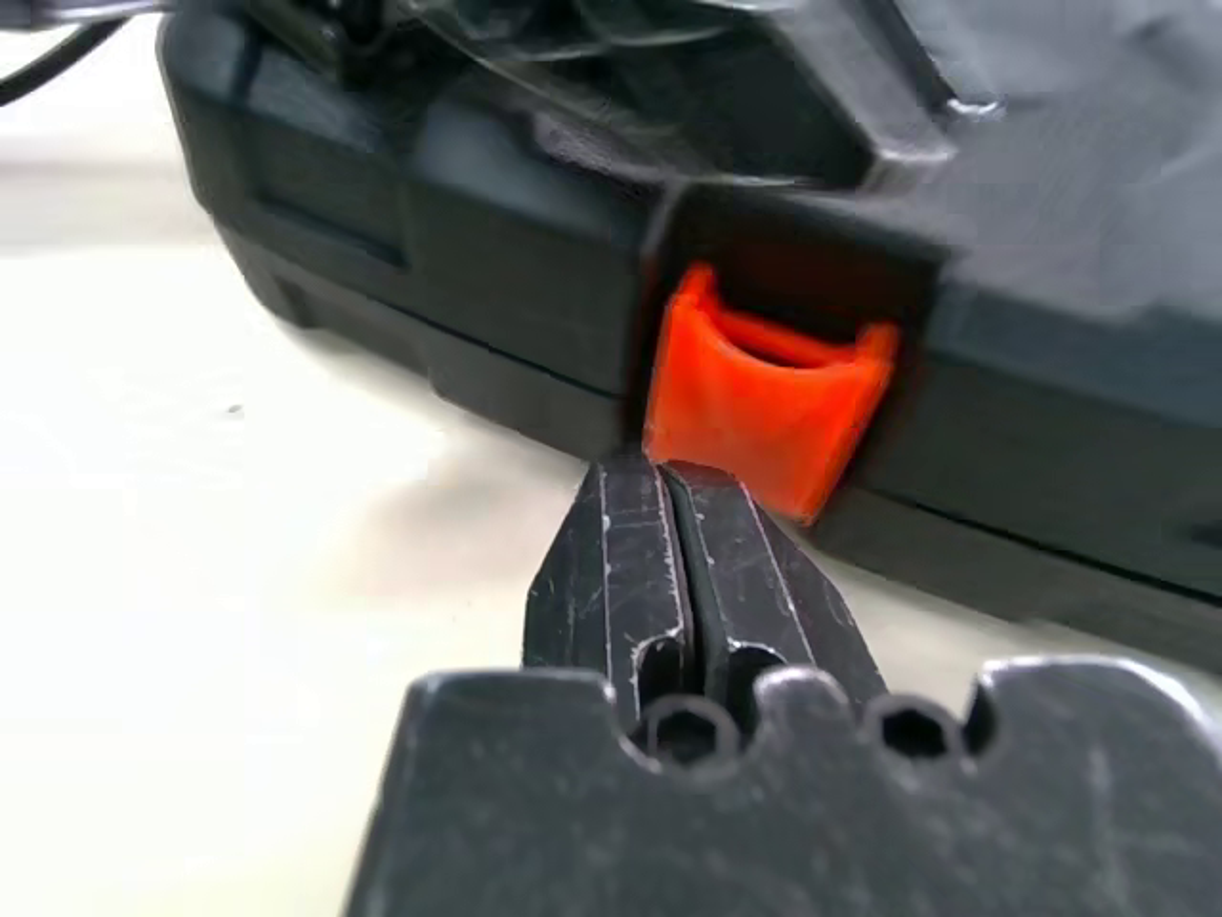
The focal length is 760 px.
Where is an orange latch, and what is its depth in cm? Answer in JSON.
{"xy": [772, 386], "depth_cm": 9.7}
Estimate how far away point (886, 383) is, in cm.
9.7
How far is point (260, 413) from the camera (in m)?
0.150
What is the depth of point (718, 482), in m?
0.089
